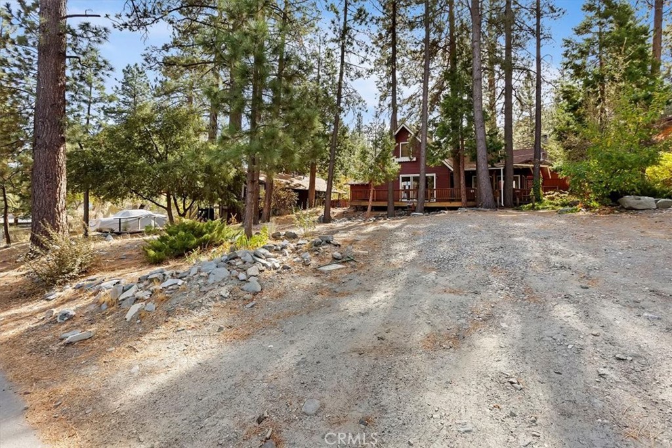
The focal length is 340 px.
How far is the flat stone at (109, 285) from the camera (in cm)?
543.4
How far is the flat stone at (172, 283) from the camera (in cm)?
506.1
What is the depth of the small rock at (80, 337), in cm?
405.5
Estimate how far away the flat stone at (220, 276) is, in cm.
515.6
